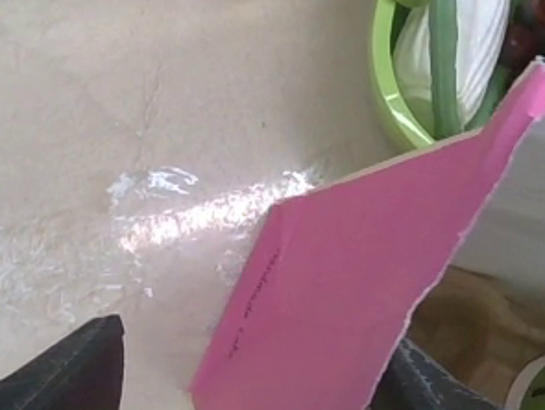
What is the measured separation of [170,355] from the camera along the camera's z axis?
364 mm

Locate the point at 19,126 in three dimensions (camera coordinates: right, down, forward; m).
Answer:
(-0.127, -0.039, 0.364)

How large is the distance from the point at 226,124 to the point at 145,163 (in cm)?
4.7

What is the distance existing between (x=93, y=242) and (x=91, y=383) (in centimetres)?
24.9

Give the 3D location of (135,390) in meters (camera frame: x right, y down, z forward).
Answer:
(-0.068, 0.093, 0.359)

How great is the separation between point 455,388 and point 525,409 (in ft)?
0.710

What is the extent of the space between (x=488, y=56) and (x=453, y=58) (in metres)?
0.047

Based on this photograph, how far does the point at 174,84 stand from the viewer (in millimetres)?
382

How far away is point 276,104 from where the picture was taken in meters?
0.390

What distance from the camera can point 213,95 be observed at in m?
0.385

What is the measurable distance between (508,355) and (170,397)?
0.542 ft

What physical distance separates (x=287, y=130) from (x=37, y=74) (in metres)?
0.132

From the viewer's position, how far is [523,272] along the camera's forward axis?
292 mm

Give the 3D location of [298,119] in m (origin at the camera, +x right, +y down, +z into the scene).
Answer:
(0.014, -0.046, 0.392)

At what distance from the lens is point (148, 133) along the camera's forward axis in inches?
14.79

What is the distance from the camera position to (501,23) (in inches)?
14.00

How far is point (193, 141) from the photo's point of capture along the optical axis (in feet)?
1.245

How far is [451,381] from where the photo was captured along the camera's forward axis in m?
0.107
